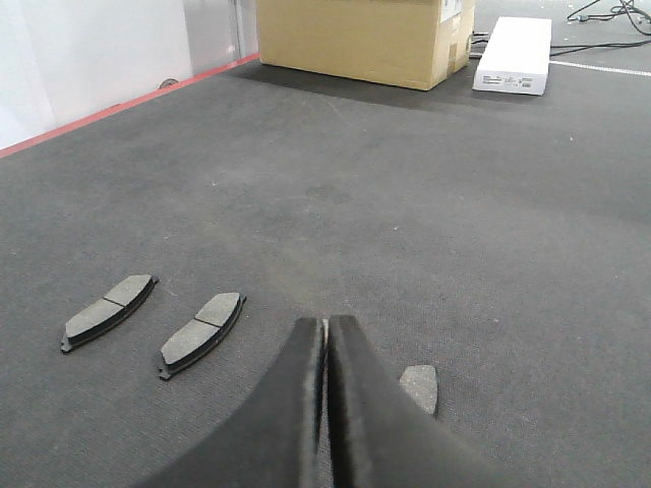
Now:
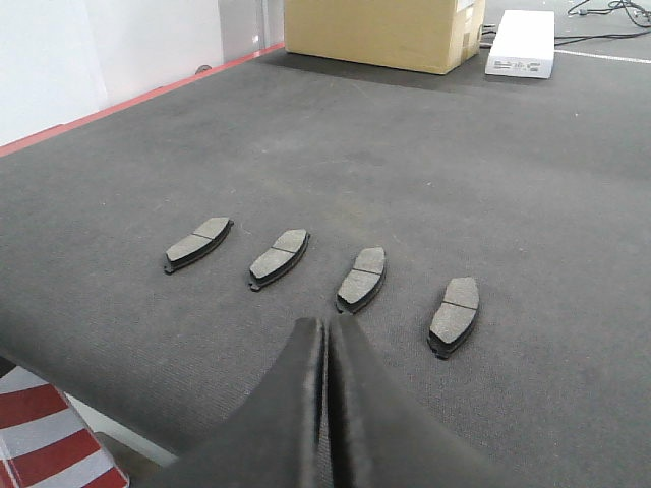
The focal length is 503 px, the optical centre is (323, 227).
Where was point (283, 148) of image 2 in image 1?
[236, 181]
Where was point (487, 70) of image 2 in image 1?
[475, 85]
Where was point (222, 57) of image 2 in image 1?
[191, 69]
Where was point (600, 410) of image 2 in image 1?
out of view
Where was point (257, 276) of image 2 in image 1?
[168, 361]
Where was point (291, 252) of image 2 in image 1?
[216, 326]
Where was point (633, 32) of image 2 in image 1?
[636, 40]
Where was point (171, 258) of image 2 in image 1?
[69, 333]
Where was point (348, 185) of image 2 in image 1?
[302, 229]
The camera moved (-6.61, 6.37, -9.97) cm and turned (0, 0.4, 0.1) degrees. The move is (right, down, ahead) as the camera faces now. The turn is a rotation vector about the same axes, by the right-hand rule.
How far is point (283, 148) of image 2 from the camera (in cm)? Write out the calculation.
Same point in image 1: (236, 181)
Lens distortion: small
With the camera's turn undone = (236, 181) rotated by (0, -0.4, -0.1) degrees = (232, 181)
Parallax in x = 232 − 283 = -51 px
Pixels from centre = 232 − 323 = -91 px
Depth = (focal length × move right − pixels from centre × move ahead) ÷ parallax = (503 × (-6.61) − (-91) × (-9.97)) ÷ (-51) = (-3324.83 − 907.27) ÷ (-51) = -4232.1 ÷ (-51) = 83.0 cm
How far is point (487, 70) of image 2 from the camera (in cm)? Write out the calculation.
Same point in image 1: (475, 85)
Lens distortion: small
With the camera's turn undone = (475, 85) rotated by (0, -0.4, -0.1) degrees = (471, 85)
Parallax in x = 471 − 487 = -16 px
Pixels from centre = 471 − 323 = 148 px
Depth = (focal length × move right − pixels from centre × move ahead) ÷ parallax = (503 × (-6.61) − 148 × (-9.97)) ÷ (-16) = (-3324.83 − (-1475.56)) ÷ (-16) = -1849.27 ÷ (-16) = 115.6 cm
